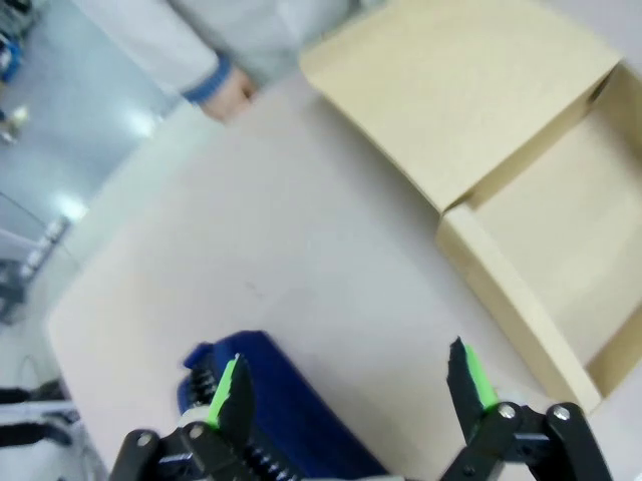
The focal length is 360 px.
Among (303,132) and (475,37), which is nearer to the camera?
(475,37)

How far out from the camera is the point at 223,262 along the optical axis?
36.6 centimetres

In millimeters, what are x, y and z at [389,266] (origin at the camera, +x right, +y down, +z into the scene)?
(62, 18, 327)

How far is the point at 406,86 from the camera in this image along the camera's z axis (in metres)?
0.282

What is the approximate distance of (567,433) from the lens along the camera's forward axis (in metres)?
0.072

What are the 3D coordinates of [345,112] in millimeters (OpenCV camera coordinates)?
(20, -112, 292)

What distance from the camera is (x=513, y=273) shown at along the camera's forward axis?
0.712 feet

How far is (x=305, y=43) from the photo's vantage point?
47.2 centimetres

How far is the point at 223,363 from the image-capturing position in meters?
0.249

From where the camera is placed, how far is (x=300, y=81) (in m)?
0.392

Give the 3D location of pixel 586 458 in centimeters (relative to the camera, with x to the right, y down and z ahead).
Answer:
(6.6, 5.3, 6.2)

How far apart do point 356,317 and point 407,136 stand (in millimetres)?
163

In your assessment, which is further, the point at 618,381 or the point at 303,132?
the point at 303,132

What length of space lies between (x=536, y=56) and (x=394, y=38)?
13.6cm

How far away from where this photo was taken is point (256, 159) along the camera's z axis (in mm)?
382

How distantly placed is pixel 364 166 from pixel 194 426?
0.986ft

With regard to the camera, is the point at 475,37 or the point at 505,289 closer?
the point at 505,289

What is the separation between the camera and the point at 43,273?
168.4 centimetres

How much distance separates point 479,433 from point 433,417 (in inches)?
9.46

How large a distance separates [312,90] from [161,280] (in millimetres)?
273

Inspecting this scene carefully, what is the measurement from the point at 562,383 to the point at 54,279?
2.194 metres
